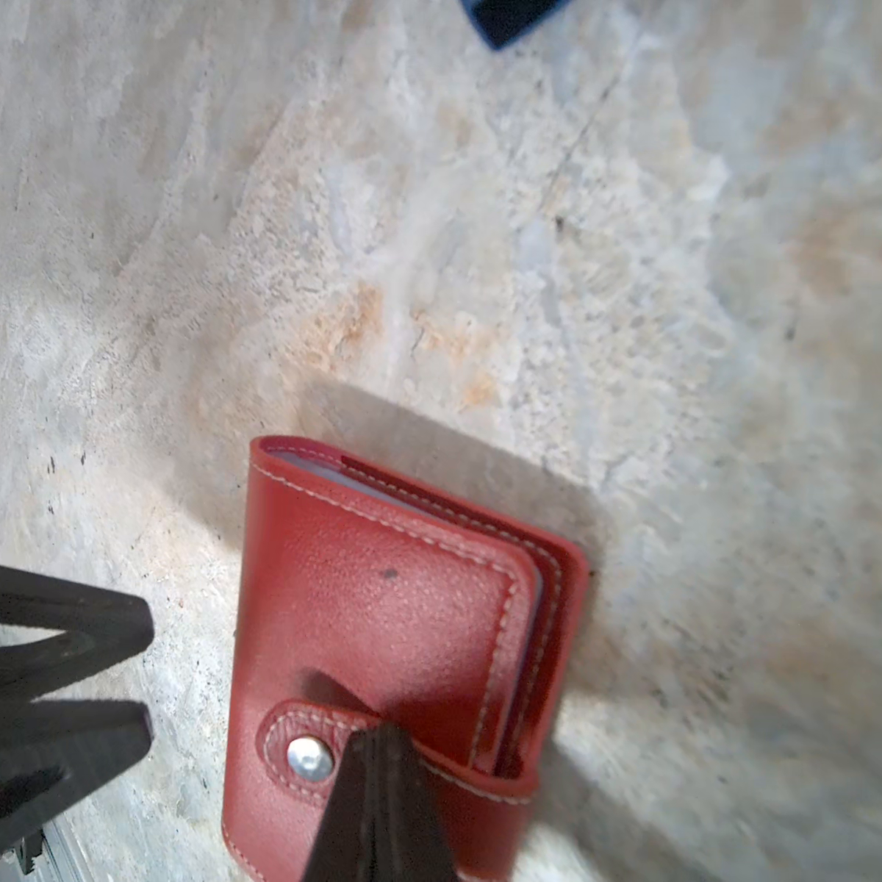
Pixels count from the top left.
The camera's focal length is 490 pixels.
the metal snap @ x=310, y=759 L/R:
left
